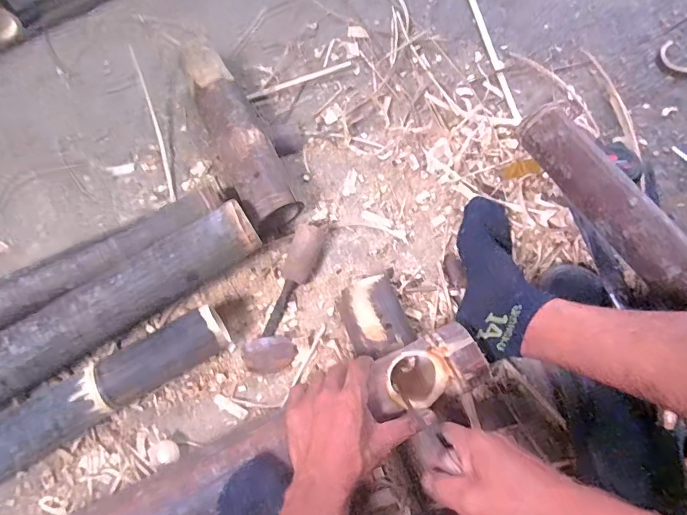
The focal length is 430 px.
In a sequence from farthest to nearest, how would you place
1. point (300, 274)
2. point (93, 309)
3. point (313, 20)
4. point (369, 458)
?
point (313, 20), point (300, 274), point (93, 309), point (369, 458)

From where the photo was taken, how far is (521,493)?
1.110 ft

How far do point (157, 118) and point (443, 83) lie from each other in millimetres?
476

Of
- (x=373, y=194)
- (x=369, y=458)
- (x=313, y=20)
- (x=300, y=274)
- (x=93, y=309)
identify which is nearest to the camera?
(x=369, y=458)

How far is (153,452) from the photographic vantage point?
549mm

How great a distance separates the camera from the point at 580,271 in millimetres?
593

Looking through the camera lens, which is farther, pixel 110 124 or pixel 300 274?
pixel 110 124

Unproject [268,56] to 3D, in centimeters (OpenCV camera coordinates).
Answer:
(-12.8, -34.4, 74.3)

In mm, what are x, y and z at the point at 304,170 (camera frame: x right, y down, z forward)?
(-62, -138, 683)

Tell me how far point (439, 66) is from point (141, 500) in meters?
0.75

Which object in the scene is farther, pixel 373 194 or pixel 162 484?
pixel 373 194

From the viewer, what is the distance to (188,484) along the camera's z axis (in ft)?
1.49

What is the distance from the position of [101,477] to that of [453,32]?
2.833 feet

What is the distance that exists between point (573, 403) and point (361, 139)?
479 millimetres

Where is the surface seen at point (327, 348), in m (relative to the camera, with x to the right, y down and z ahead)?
(-0.022, 0.124, 0.593)

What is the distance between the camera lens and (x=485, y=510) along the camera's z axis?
1.130 feet

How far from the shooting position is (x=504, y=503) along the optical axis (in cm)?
34.0

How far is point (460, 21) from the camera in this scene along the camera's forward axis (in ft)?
2.50

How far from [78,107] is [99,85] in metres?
0.05

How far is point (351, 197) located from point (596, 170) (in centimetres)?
33.4

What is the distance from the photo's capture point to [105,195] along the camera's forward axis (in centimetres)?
66.6

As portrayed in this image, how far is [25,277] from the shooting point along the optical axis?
55.1 centimetres

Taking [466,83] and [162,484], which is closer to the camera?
[162,484]
